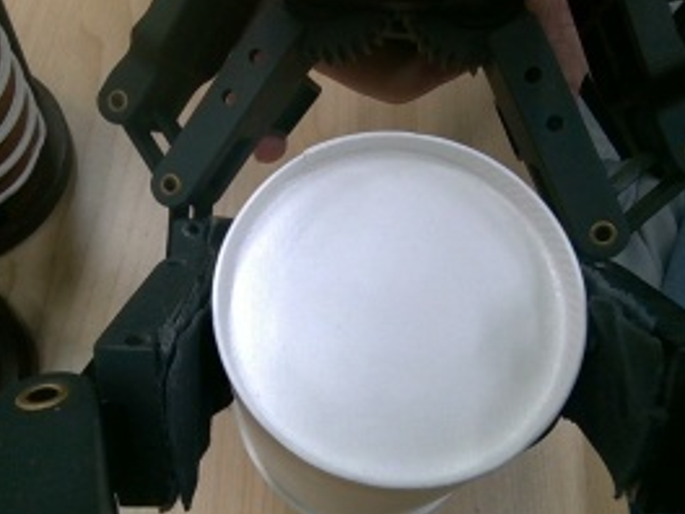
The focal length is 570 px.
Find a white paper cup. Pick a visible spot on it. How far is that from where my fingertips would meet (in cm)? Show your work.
Where the fingertips would meet: at (377, 290), depth ≈ 11.2 cm
White paper cup: at (400, 305), depth ≈ 8.2 cm
Ahead = object depth - fingertip depth = 8.2 - 11.2 = -3.0 cm
Right of the fingertips ≈ 0.1 cm
Down from the fingertips ≈ 0.2 cm
Total distance = √(ahead² + right² + down²) = √((-3.0)² + 0.1² + 0.2²) = 3.0 cm
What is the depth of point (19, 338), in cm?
21.4
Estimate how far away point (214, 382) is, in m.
0.09
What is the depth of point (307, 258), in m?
0.08
